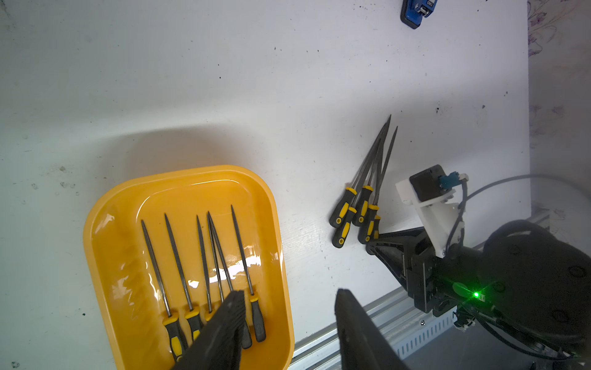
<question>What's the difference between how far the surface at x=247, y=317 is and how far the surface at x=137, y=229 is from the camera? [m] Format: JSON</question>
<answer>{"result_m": 0.047}</answer>
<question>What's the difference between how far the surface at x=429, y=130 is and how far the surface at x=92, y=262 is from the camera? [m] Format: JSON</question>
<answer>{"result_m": 0.198}</answer>
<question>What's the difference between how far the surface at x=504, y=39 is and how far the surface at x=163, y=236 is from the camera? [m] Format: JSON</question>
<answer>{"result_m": 0.168}</answer>
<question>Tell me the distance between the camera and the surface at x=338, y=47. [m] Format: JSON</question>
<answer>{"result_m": 0.300}</answer>
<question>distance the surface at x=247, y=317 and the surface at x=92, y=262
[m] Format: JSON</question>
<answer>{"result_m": 0.188}</answer>
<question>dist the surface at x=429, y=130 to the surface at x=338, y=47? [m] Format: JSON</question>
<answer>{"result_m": 0.215}</answer>
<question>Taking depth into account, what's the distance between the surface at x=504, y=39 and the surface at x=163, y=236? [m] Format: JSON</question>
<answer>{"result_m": 0.688}</answer>
